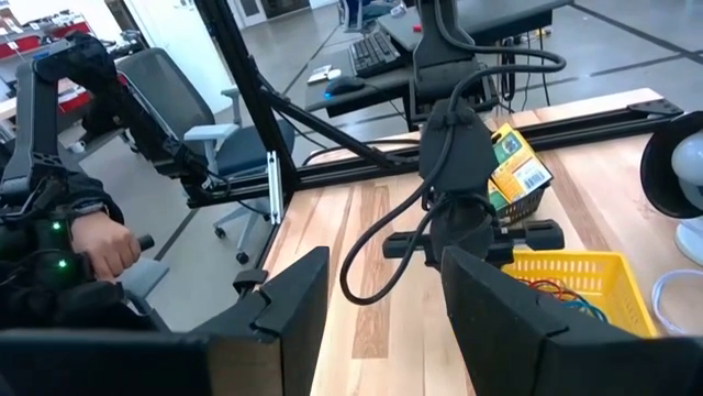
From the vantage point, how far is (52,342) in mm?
35

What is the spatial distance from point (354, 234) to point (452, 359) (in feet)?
0.911

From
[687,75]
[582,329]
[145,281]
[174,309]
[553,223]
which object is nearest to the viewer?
[582,329]

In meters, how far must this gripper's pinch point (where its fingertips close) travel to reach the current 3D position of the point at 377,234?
0.508

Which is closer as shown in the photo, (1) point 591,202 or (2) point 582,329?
(2) point 582,329

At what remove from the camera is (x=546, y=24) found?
1.007m

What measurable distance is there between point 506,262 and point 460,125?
0.160 m

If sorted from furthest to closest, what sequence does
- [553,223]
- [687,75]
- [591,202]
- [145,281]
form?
[687,75], [145,281], [591,202], [553,223]

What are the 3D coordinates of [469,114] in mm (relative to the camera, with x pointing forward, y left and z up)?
(284, -93, 68)

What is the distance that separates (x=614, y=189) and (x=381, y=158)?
39.9 centimetres

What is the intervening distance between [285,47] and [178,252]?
3552mm

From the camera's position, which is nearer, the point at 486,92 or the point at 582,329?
the point at 582,329

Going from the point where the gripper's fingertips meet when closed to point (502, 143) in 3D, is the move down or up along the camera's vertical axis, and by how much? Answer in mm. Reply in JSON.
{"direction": "up", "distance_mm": 109}

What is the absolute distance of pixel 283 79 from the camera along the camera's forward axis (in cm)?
385.5

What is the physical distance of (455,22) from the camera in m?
0.364

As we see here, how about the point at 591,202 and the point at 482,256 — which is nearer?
the point at 482,256

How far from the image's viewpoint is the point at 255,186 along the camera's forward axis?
0.845 metres

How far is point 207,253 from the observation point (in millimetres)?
2155

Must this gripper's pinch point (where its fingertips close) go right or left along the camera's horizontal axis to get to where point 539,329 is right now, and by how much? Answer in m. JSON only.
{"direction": "right", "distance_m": 0.021}

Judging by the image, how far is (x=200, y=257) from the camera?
2130 millimetres

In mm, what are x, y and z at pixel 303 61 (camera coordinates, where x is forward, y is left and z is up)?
(4184, 573, 1635)

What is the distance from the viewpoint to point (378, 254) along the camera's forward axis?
573 mm

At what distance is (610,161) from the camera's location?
60.2 cm

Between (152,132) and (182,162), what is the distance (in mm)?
98

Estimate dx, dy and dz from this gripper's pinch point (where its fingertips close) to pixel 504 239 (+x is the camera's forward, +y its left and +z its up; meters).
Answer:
(0.257, -0.146, -0.021)

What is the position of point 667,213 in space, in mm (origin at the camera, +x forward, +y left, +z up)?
(381, -338, -14)

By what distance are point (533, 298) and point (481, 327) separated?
0.015m
